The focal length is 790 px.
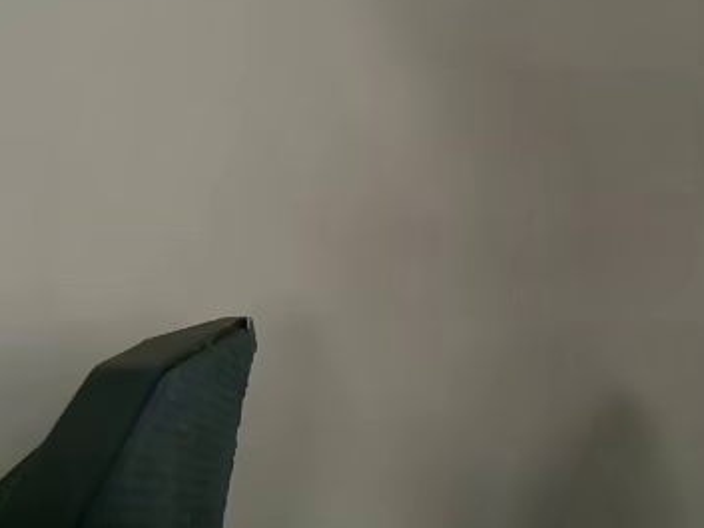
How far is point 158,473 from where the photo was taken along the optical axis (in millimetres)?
72

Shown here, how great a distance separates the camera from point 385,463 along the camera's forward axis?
0.344ft

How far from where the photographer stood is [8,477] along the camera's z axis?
0.067 m

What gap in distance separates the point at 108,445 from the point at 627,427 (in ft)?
0.237

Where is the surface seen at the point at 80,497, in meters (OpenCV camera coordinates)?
(-0.021, 0.018, 0.063)

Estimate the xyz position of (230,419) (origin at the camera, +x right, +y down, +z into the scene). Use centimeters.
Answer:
(-1.3, 1.7, 8.7)

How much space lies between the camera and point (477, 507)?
0.338 ft

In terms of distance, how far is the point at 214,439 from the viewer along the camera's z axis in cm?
8.3

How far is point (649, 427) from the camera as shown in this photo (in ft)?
0.353

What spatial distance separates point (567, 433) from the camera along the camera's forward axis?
0.354 feet

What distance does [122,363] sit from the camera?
76 mm

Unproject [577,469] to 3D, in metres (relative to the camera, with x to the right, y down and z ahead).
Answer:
(0.031, 0.029, 0.105)

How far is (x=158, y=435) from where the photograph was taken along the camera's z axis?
0.238ft
